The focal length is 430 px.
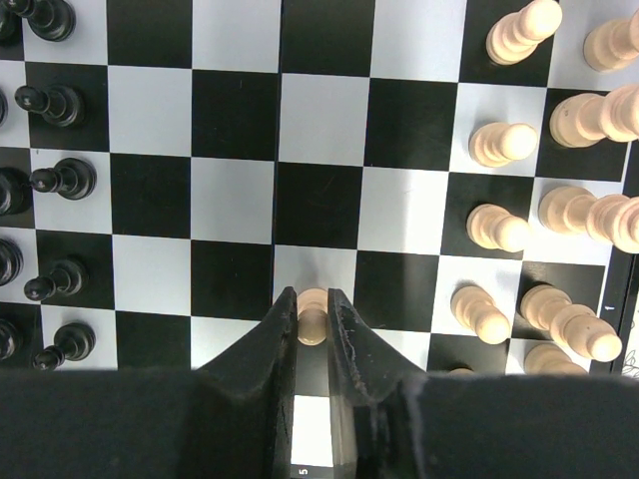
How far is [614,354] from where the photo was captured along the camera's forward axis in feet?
0.414

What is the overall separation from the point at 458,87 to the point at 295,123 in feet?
0.197

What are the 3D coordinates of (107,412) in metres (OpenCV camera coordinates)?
(-0.016, 0.013, 0.031)

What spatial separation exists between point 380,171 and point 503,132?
4.4cm

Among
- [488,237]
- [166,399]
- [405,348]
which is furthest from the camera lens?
[405,348]

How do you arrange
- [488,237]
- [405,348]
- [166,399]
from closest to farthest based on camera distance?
[166,399], [488,237], [405,348]

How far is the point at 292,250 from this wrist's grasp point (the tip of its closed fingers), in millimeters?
25

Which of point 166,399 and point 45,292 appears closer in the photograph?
point 166,399

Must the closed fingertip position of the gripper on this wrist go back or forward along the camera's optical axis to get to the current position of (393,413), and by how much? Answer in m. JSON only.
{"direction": "back", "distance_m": 0.112}

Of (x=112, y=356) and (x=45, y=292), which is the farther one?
(x=112, y=356)

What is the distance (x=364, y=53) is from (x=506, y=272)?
9.7cm

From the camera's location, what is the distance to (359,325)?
10.6cm

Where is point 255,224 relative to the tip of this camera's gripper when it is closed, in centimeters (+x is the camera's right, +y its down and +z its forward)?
(-2.3, -2.6, 1.7)

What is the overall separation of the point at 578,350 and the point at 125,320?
16.5 cm

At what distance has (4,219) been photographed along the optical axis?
0.169 m

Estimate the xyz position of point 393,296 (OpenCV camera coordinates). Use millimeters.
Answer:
(29, 22, 169)

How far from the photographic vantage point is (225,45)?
0.509 feet

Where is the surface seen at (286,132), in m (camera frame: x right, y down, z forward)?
(-0.012, -0.040, 0.160)

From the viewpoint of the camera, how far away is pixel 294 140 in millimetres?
160

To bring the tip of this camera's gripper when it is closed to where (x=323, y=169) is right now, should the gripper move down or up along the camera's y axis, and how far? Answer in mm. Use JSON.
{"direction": "up", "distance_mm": 46}

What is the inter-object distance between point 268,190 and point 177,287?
0.054 metres

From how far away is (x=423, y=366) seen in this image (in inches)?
6.83

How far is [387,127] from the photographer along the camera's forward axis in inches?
6.21

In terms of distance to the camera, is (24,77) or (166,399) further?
(24,77)

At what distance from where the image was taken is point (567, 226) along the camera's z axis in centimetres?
14.7

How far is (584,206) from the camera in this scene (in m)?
0.141

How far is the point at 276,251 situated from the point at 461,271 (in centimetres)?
7.2
